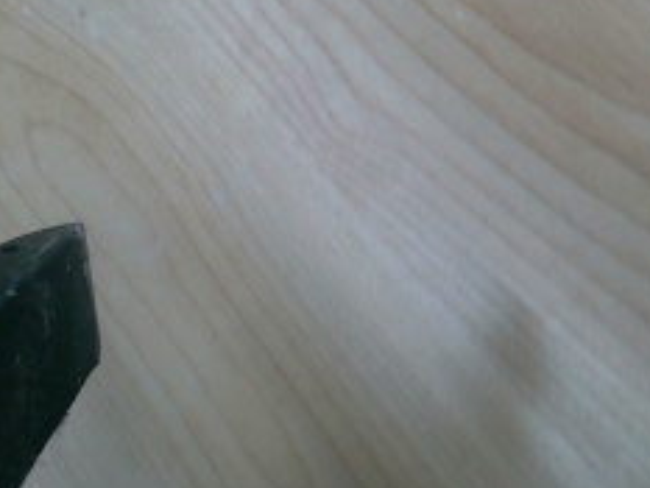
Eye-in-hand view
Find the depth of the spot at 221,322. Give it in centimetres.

13 cm

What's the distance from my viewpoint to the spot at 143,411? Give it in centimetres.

13 cm

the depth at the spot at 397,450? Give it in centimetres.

13 cm

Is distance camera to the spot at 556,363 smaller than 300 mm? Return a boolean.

true

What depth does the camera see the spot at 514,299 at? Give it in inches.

5 in

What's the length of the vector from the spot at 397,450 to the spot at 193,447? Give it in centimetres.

4 cm

